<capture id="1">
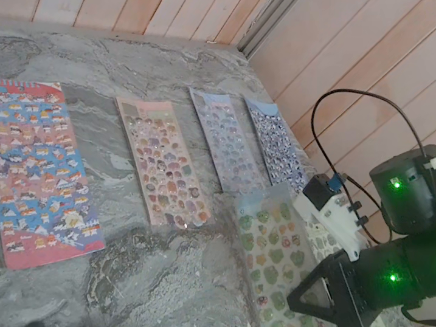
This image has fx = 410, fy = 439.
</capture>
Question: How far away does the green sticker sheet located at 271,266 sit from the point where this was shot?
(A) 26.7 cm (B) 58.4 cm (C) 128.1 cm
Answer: (B)

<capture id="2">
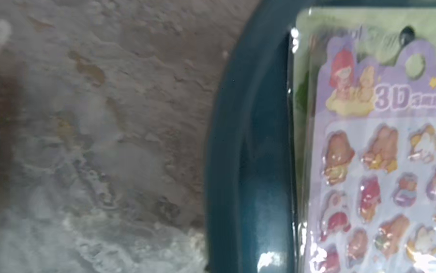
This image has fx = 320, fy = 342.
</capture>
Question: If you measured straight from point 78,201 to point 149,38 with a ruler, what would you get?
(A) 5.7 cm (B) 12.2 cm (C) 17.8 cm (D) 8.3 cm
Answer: (A)

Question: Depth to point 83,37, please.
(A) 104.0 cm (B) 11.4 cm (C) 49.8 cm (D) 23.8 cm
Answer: (B)

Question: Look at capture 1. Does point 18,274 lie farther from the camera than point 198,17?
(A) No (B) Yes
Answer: (A)

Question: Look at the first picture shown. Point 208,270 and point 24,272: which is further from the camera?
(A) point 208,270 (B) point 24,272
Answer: (A)

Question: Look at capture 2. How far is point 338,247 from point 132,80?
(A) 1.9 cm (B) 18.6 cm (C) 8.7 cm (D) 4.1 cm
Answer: (C)

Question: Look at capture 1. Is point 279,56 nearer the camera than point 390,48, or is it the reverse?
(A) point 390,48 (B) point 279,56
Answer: (A)

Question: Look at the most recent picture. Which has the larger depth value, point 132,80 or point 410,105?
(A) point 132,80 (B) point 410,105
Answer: (A)

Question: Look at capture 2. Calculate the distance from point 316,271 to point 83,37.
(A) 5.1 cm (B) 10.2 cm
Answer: (B)

